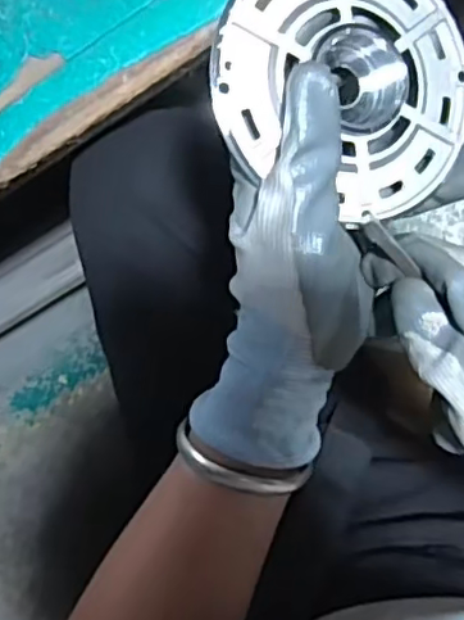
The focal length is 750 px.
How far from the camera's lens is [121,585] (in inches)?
13.00

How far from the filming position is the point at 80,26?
43.8cm

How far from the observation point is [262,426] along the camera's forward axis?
0.304 m

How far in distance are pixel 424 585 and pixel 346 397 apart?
13.0 centimetres

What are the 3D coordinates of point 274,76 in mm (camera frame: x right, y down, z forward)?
(16, -88, 273)

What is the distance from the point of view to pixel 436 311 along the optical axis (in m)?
0.280

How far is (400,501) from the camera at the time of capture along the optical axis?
1.514ft

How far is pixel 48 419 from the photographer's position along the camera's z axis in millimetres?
1211

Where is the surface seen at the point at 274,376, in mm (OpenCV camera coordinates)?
(17, 24, 289)

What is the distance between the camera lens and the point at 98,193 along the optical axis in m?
0.501

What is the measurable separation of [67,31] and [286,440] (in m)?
0.282

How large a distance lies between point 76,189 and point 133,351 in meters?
0.118

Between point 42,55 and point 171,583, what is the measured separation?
30.5cm

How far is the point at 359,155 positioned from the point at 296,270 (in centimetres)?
5.8

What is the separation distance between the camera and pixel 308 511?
452 millimetres

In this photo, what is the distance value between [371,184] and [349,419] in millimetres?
236

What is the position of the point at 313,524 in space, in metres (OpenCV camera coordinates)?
(0.047, 0.121, 0.447)

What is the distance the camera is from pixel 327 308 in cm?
27.1
